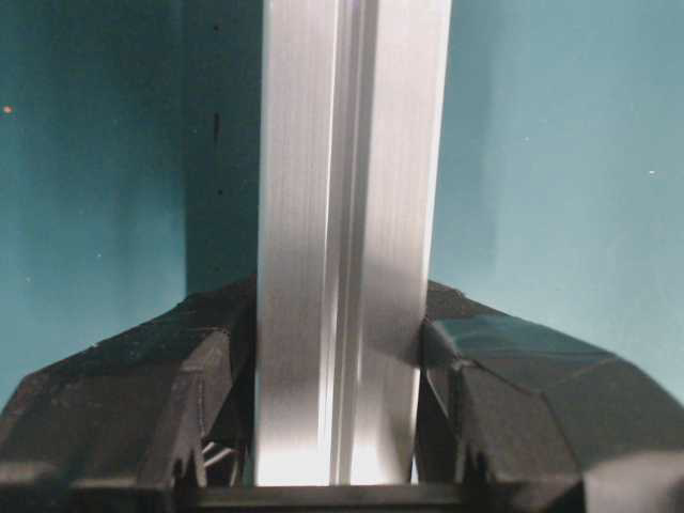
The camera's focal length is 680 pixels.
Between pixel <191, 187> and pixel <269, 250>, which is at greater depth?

Pixel <191, 187>.

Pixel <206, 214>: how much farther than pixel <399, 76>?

Approx. 0.061 metres.

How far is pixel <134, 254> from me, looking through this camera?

Approx. 0.176 metres.

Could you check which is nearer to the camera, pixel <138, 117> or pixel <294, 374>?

Pixel <294, 374>.

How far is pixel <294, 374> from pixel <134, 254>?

Approx. 0.076 metres.

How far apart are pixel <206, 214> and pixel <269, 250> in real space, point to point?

Approx. 0.061 metres.

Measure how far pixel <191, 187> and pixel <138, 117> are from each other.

Approx. 0.022 metres.

